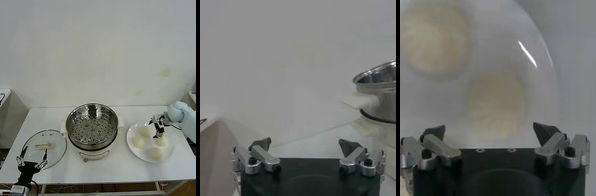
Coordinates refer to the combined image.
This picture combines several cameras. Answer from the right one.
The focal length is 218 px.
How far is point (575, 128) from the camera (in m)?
0.327
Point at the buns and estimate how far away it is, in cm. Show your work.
Pixel: (495, 104)
Opposite edges: (497, 72), (497, 139)
Size in pixels = 139 - 72 = 67 px
Actual size ≈ 8.7 cm
Distance from the camera = focal length · actual size / size in pixels = 218 · 8.7 / 67 = 28.3 cm
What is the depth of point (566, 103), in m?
0.322
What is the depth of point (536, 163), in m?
0.150
